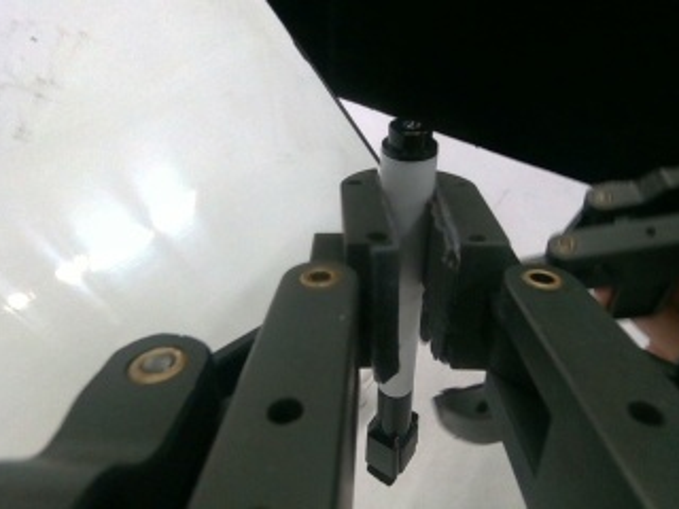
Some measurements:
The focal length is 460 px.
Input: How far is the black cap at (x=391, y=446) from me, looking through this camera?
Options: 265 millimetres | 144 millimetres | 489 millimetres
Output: 144 millimetres
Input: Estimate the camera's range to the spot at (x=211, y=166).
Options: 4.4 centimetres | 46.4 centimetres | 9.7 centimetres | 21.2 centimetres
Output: 21.2 centimetres
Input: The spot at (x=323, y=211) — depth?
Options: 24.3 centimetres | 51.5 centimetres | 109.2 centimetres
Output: 24.3 centimetres
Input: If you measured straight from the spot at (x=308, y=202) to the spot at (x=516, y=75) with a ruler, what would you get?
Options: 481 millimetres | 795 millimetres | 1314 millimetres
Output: 795 millimetres
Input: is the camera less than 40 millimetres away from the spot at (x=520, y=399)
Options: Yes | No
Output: No
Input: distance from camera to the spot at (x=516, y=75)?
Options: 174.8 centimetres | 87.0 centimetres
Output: 87.0 centimetres
